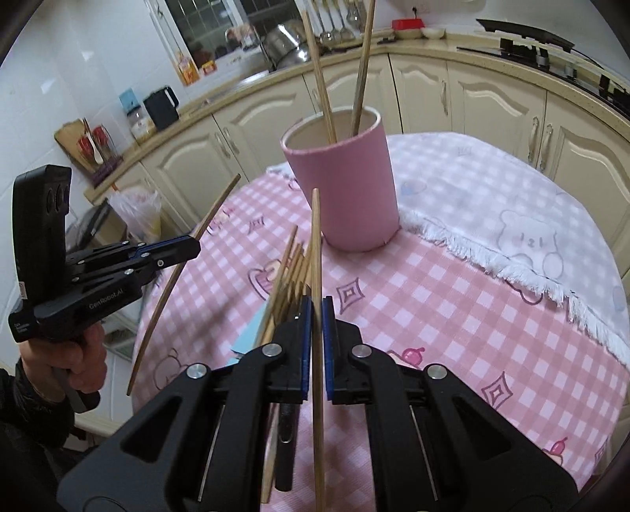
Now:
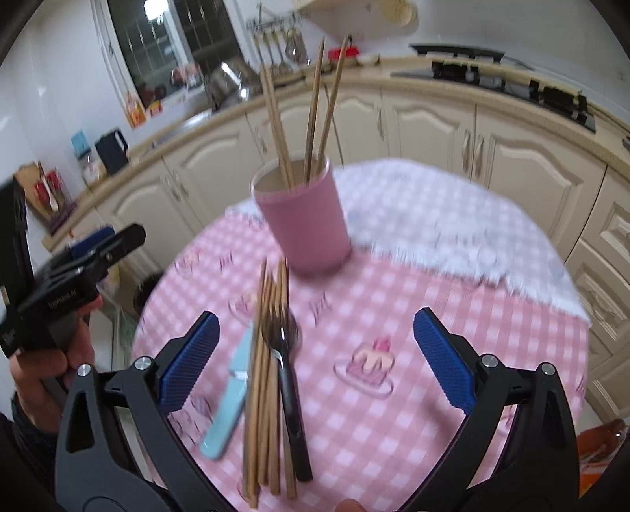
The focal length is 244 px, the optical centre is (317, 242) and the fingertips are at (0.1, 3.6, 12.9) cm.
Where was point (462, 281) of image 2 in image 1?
[522, 292]
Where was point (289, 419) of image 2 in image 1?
[283, 422]
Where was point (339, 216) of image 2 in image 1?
[388, 184]
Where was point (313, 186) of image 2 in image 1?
[356, 139]
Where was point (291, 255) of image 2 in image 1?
[325, 224]
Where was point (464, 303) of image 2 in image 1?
[519, 320]
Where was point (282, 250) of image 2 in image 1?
[315, 216]
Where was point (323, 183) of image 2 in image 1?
[370, 137]
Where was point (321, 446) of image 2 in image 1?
[310, 460]
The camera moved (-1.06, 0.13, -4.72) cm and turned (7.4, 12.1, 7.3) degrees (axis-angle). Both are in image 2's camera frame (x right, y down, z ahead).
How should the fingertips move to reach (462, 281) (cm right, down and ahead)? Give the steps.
Same point in image 1: (522, 292)
Lens distortion: too large to triangulate
Estimated depth ≈ 21.6 cm
Right of the camera ≈ 15.0 cm
Down from the camera ≈ 4.0 cm
Offset = (right, down, depth) - fingertips = (15.0, 4.0, 21.6) - (0.1, 3.6, 12.9) = (14.9, 0.4, 8.7) cm
Would the fingertips close on that exact spot? no
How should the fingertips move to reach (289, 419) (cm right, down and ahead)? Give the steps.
Same point in image 1: (283, 422)
Lens distortion: large, but it has little effect on this depth
With the camera's turn undone = (283, 422) rotated by (-7.4, -12.1, -7.3) degrees = (251, 494)
Disparity in y = 494 - 419 = 75 px
Pixels from centre = 494 - 242 = 252 px
Depth = (focal length * move down - pixels from centre * move ahead) / disparity = (244 * 0.13 - 252 * (-4.72)) / 75 = (31.72 - (-1189.44)) / 75 = 1221.16 / 75 = 16.3 cm
Right of the camera ≈ -2.3 cm
Down from the camera ≈ 14.8 cm
Offset = (right, down, depth) - fingertips = (-2.3, 14.8, 16.3) - (0.1, 3.6, 12.9) = (-2.4, 11.2, 3.4) cm
Would the fingertips close on that exact spot? no
